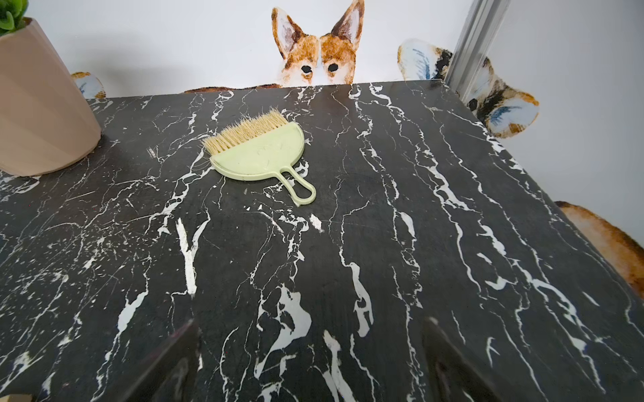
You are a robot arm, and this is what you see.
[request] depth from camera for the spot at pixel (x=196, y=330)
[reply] 8.7 cm
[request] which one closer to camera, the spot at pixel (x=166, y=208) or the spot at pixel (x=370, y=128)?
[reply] the spot at pixel (x=166, y=208)
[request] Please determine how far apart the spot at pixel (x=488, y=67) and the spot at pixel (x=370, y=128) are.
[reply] 23.6 cm
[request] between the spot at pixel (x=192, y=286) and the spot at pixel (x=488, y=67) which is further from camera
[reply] the spot at pixel (x=488, y=67)
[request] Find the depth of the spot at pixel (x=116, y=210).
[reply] 23.5 cm
